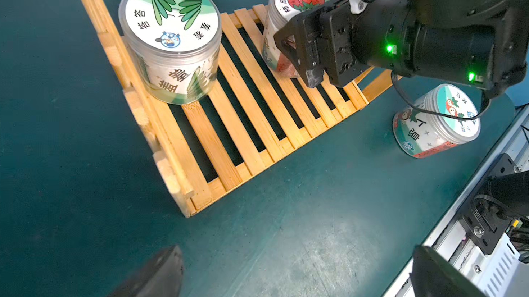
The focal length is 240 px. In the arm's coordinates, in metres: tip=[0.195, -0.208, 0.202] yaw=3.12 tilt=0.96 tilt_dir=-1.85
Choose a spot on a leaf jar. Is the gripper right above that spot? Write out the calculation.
Leaf jar: at (170, 22)
Where the gripper would land: (234, 244)
Gap right in the picture ≈ -0.086 m
Gap up in the picture ≈ 0.163 m
Picture right, in the arm's axes = (cos(yaw), sin(yaw)) = (cos(3.12), sin(3.12)) = (-1.000, 0.022)
Picture up, in the arm's axes = (-sin(yaw), cos(yaw)) = (-0.022, -1.000)
Move = gap right · picture right + gap up · picture up = -0.086 · (-1.000, 0.022) + 0.163 · (-0.022, -1.000) = (0.082, -0.165) m
Goal = tip + move = (0.195, -0.208) + (0.082, -0.165) = (0.277, -0.373) m
Distance to move = √(0.082² + (-0.165)²) = 0.184 m
Lined up (within 0.02 m)? 0.184 ≥ 0.02, so no
